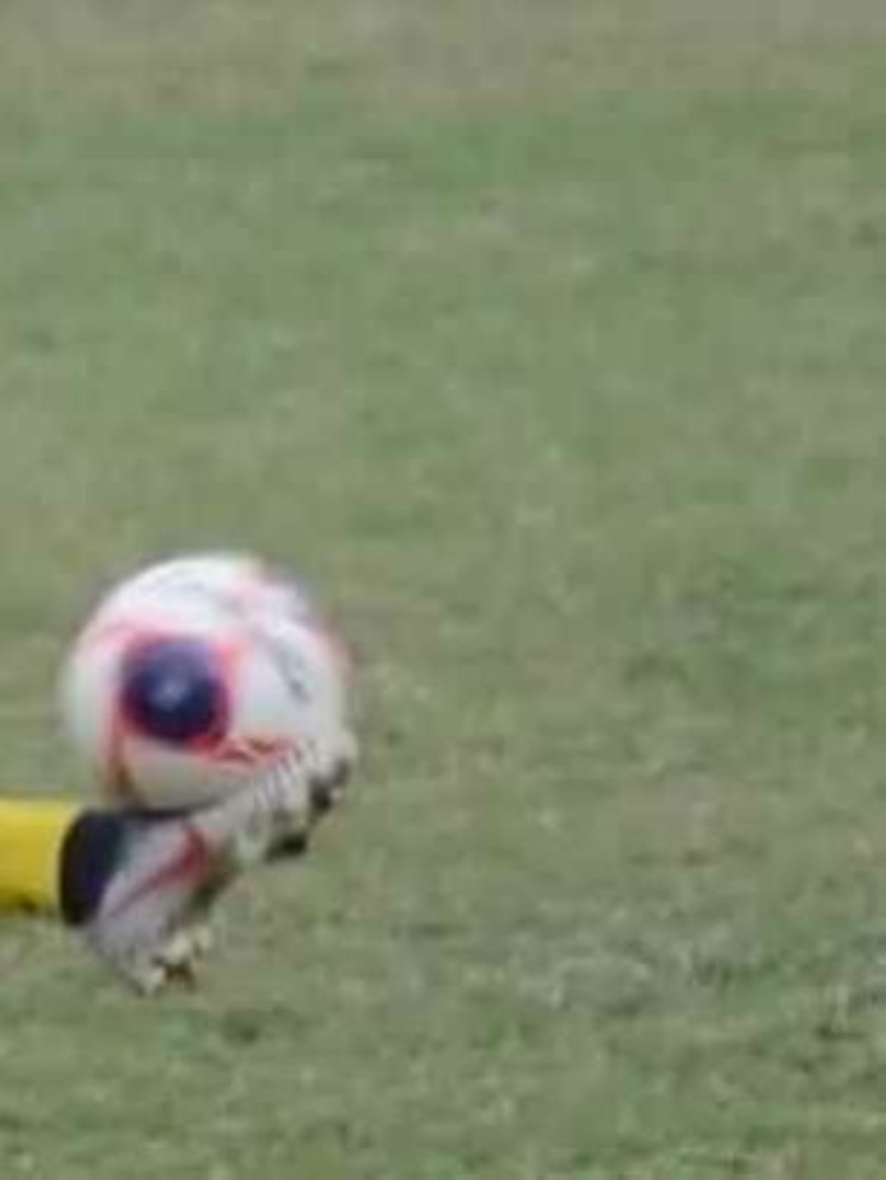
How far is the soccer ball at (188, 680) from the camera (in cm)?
1376.6
